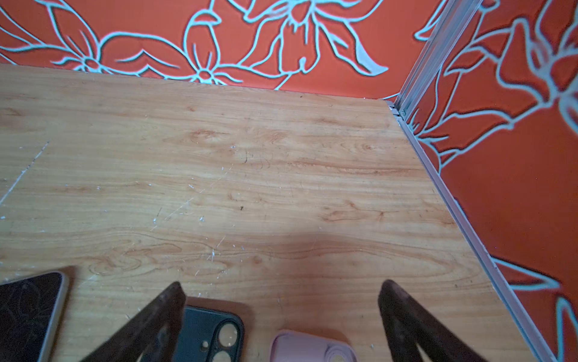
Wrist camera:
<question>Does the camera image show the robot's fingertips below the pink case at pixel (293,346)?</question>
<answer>No.</answer>
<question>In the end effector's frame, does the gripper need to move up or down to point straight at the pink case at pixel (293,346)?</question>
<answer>Move the gripper down.</answer>
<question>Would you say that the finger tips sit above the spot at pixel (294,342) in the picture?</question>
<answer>Yes.</answer>
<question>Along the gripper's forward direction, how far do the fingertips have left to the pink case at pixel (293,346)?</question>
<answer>It's 3.2cm.</answer>
